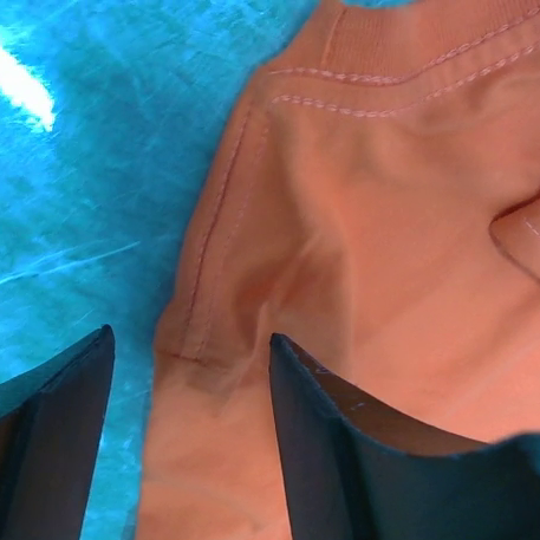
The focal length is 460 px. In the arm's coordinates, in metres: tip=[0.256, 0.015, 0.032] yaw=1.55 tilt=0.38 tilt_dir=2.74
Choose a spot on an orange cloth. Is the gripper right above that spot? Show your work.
Orange cloth: pixel (390, 219)
Where the gripper would land: (183, 304)
Offset right in the image ≈ 0.073 m
Offset up in the image ≈ 0.031 m
Image right, in the arm's axes = (cos(yaw), sin(yaw)) = (cos(1.55), sin(1.55)) = (0.021, 1.000)
Image up, in the arm's axes = (-sin(yaw), cos(yaw)) = (-1.000, 0.021)
Move = offset right × image right + offset up × image up = 0.073 × (0.021, 1.000) + 0.031 × (-1.000, 0.021) = (-0.029, 0.074) m
New position = tip + move = (0.256, 0.015) + (-0.029, 0.074) = (0.227, 0.089) m
Distance to move = √((-0.029)² + 0.074²) = 0.079 m
Lined up (within 0.02 m)? 0.079 ≥ 0.02, so no
